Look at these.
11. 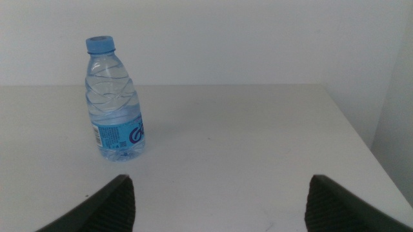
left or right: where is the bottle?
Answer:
left
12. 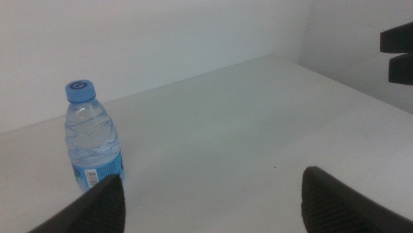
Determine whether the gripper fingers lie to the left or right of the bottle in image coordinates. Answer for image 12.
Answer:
right
